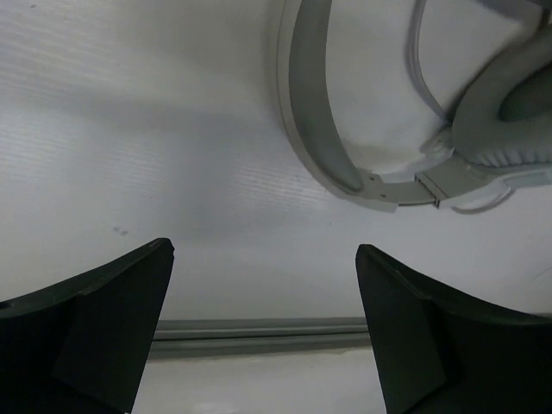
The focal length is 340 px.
The left-right offset of the padded headband @ (315, 112) with respect to the end effector is 1.1 inches to the right.
The gripper's remaining advance to be level with the padded headband @ (315, 112) is 3.1 inches.
